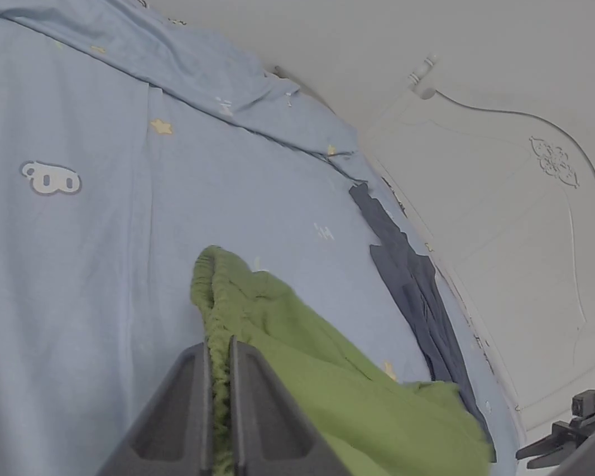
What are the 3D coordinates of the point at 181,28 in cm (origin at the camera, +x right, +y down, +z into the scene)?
(-23.9, -47.4, 51.0)

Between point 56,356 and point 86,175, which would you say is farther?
point 86,175

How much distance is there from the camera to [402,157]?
4.063ft

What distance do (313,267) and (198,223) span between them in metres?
0.181

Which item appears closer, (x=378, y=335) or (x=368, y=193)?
(x=378, y=335)

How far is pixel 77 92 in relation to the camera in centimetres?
24.3

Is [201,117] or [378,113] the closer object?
[201,117]

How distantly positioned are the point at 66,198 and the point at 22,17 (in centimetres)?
34.5

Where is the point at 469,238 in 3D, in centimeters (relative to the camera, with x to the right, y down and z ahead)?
(61.6, 1.3, 100.8)

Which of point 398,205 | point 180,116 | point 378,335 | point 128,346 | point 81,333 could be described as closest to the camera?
point 81,333

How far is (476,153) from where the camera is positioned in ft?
3.365

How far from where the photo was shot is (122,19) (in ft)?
1.104

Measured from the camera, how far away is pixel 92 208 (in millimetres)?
192

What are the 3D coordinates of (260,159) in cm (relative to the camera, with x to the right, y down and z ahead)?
(-6.2, -13.5, 48.9)

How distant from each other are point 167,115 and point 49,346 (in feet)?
1.122

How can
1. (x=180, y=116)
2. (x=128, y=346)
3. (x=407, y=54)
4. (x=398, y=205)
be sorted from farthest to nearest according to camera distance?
(x=407, y=54) → (x=398, y=205) → (x=180, y=116) → (x=128, y=346)

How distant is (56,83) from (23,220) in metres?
0.205

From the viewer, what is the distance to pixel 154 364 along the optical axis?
17.1cm

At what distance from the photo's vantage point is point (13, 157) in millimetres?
151

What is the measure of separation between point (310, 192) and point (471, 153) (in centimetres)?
83.0

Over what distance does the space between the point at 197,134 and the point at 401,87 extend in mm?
1262

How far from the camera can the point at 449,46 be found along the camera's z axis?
1.144 metres

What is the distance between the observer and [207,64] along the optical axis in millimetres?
464
